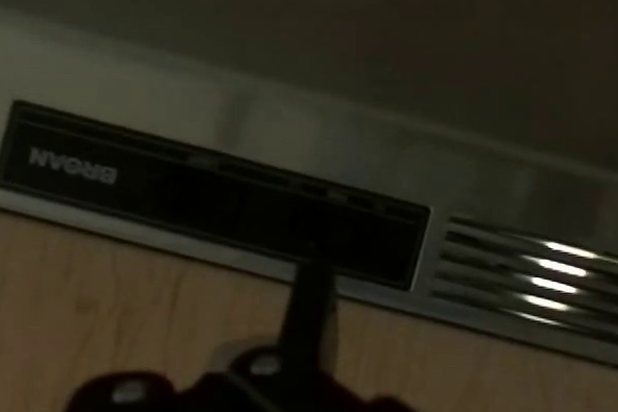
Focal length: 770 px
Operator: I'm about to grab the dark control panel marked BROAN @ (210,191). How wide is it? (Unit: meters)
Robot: 0.03 meters or so.
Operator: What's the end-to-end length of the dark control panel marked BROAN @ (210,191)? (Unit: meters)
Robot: I'd put the dark control panel marked BROAN @ (210,191) at 0.14 meters.
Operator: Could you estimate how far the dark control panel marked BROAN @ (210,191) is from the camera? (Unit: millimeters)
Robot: Looks like 258 millimeters.
